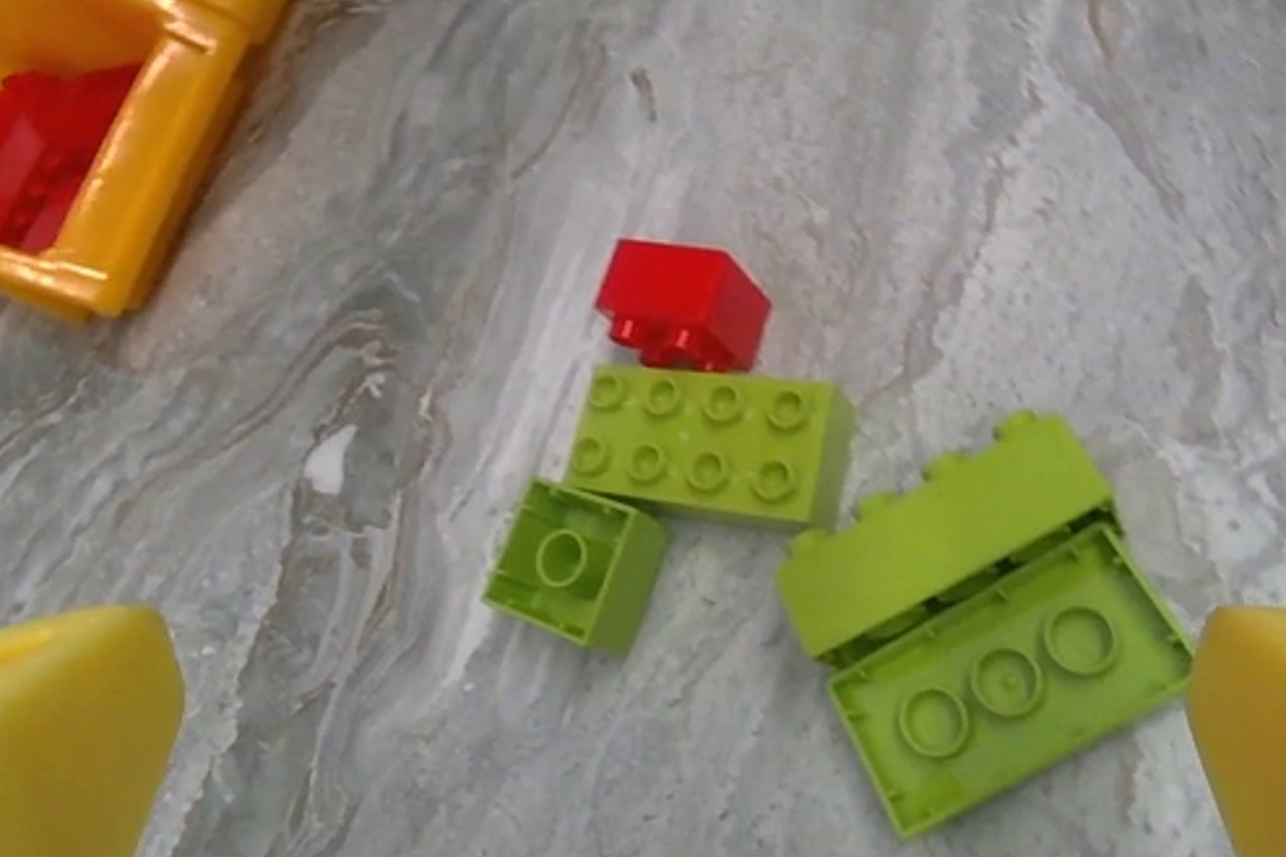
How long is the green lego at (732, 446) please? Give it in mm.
It's 65 mm long.
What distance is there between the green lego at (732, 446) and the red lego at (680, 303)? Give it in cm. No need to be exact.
Just about 4 cm.
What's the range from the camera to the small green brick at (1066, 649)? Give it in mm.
The depth is 192 mm.
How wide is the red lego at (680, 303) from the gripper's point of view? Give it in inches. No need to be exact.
roughly 1 in
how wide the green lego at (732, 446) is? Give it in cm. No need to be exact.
Around 3 cm across.
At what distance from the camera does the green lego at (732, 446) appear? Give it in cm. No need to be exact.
I'd say 23 cm.
